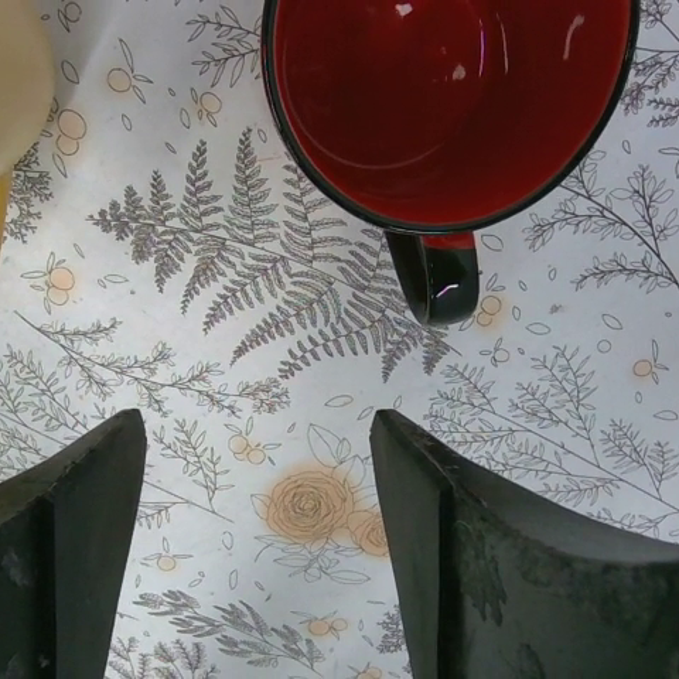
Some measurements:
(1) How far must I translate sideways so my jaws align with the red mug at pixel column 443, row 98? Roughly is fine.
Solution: Right by 7 centimetres
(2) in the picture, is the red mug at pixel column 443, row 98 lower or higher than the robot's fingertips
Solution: Higher
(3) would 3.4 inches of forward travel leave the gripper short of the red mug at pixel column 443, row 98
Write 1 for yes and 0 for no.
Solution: 1
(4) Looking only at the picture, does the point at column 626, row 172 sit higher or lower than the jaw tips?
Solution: Higher
